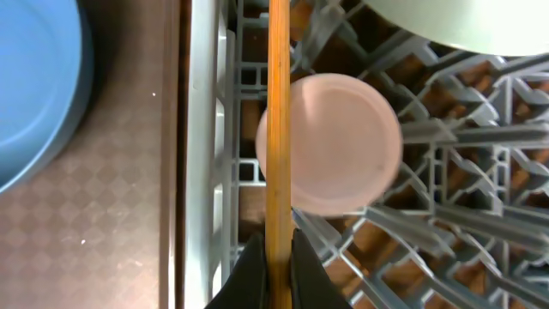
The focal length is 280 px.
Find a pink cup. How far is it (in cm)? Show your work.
Pixel: (346, 150)
Edges: (345, 75), (347, 211)
Span in the image = √((347 - 345)² + (211 - 75)²) = 136 px
Actual span ≈ 5.2 cm
Depth = focal length × actual span / span in the image = 280 × 5.2 / 136 = 10.7 cm
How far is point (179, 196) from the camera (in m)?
0.202
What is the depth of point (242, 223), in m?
0.208
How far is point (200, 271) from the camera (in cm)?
10.5
